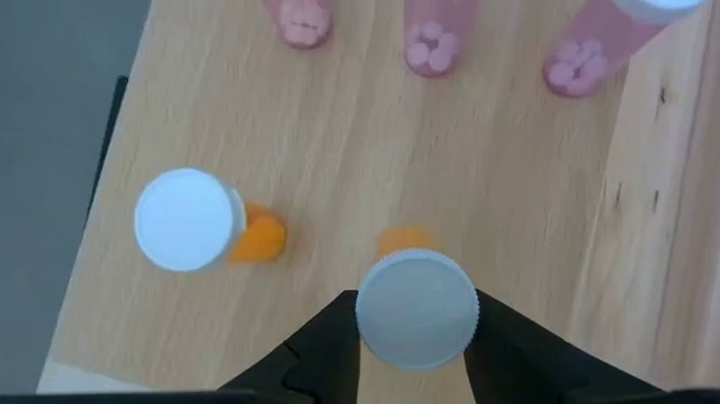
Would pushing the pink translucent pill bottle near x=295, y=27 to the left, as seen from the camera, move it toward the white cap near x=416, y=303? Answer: no
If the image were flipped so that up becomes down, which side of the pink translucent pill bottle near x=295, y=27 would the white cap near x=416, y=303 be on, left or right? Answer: right
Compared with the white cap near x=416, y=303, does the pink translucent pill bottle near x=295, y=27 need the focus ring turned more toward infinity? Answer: yes
